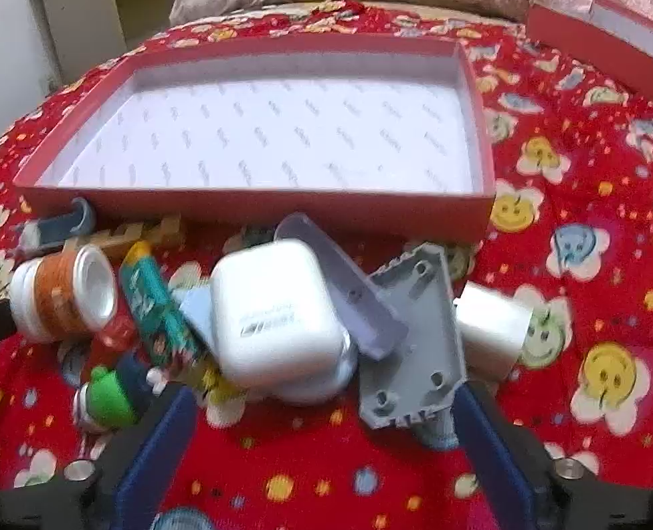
Along the camera's viewing axis, the white case @ (x=273, y=315) is fourteen centimetres out.
The depth at the grey plastic plate @ (x=412, y=342) is fifteen centimetres.
In terms of distance to the camera, between the open red box @ (x=259, y=210) and the box lid @ (x=633, y=49) the larger belongs to the box lid.
Measured from the camera, the farther of the teal tube @ (x=155, y=303) and the white plug @ (x=492, y=322) is the teal tube.
Seen from the camera, of the green toy @ (x=111, y=397) and pixel (x=517, y=188) the further one is pixel (x=517, y=188).
